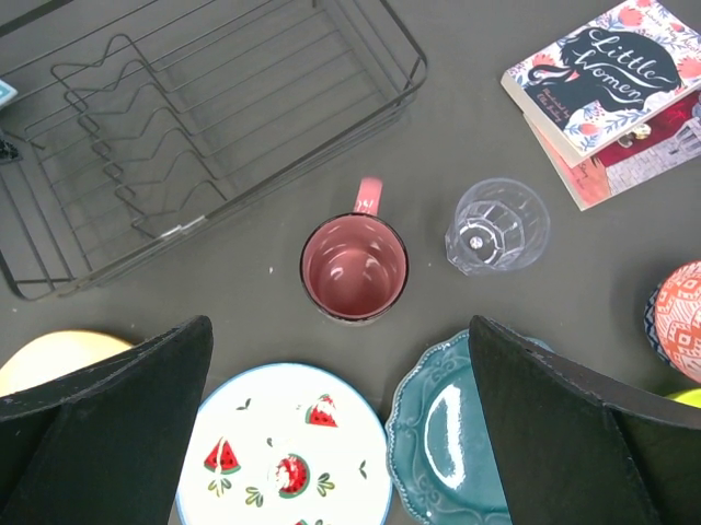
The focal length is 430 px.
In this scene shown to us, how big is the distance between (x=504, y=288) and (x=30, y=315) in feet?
1.652

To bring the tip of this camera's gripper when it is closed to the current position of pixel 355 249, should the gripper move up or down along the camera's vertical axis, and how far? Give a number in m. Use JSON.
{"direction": "up", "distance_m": 0.037}

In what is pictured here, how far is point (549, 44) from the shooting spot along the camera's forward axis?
1.649ft

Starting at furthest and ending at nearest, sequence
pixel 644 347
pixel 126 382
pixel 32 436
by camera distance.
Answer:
pixel 644 347 > pixel 126 382 > pixel 32 436

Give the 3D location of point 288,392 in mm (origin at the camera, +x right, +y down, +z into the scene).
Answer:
(-61, 125, 425)

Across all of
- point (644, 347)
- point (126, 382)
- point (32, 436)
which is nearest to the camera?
point (32, 436)

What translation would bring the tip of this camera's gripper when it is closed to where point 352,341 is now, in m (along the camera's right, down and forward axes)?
(0.005, 0.058, 0.294)

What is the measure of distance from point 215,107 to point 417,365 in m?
0.365

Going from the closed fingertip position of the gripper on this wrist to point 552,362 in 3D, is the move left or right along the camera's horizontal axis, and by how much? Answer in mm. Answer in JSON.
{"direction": "right", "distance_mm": 52}

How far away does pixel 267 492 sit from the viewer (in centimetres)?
41.1

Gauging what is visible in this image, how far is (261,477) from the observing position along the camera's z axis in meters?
0.414

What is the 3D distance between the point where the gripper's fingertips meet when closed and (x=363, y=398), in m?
0.290

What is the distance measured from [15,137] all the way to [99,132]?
3.69 inches

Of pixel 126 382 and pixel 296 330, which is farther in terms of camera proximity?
pixel 296 330

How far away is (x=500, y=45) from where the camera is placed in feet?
1.652

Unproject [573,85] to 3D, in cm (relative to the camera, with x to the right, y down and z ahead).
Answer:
(24.3, -19.6, 46.2)

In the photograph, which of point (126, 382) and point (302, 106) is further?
point (302, 106)

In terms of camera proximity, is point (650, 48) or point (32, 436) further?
point (650, 48)

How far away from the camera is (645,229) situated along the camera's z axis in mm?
461

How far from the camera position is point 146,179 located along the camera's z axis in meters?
0.477

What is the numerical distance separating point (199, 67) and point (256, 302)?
0.947 ft

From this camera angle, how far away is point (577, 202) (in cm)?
46.6

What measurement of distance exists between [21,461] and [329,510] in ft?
1.321

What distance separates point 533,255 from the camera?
1.246 feet

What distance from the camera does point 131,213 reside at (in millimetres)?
470

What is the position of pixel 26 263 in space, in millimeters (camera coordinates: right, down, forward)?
(-352, -3, 462)

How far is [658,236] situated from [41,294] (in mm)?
669
